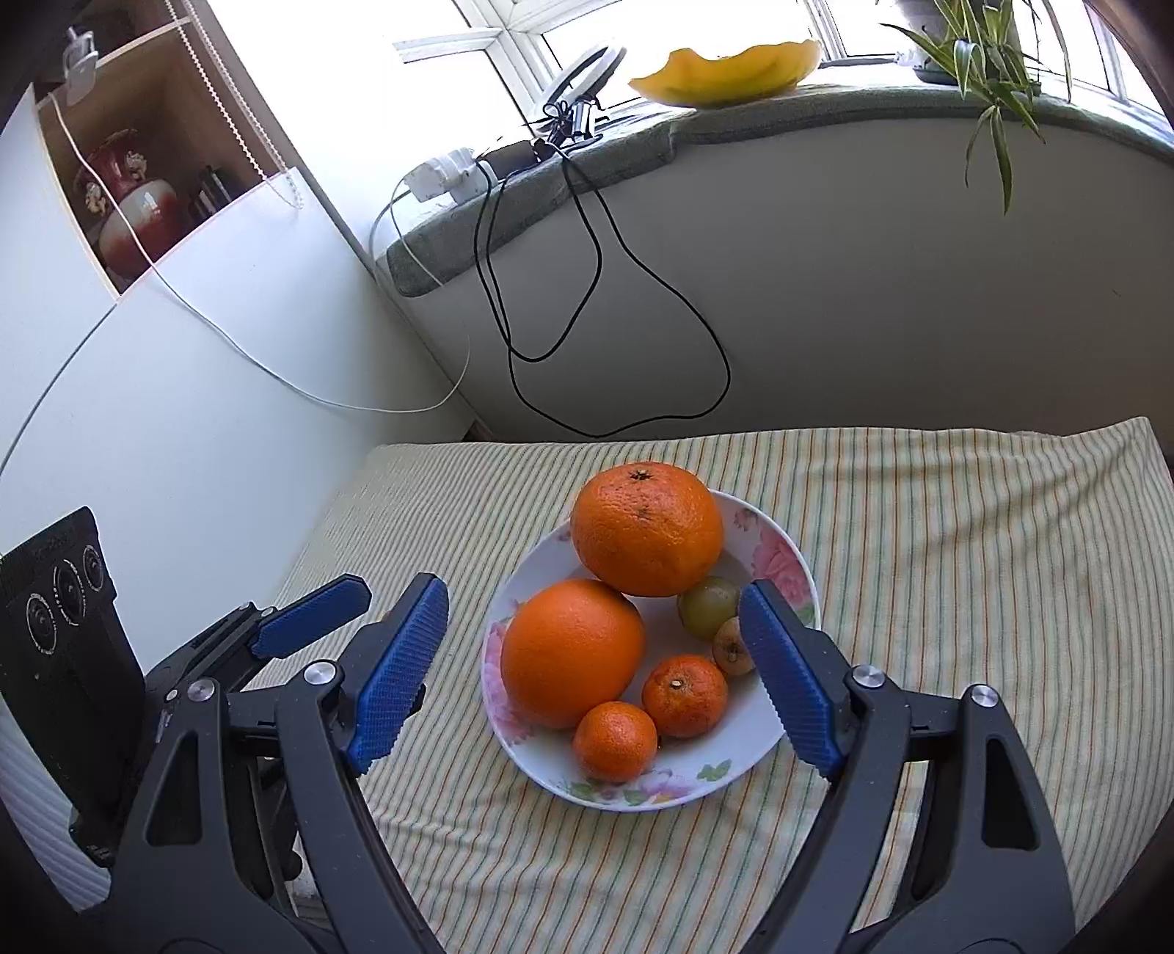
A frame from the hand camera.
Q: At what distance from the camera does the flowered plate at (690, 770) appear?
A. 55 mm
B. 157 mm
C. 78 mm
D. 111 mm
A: B. 157 mm
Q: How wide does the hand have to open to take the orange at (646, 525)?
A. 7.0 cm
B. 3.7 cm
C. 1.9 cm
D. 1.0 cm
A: A. 7.0 cm
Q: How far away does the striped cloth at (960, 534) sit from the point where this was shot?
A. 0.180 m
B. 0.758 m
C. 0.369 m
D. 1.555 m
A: A. 0.180 m
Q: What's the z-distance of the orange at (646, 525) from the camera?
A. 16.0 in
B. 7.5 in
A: B. 7.5 in
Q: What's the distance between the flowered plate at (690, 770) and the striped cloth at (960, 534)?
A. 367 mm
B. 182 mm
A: B. 182 mm
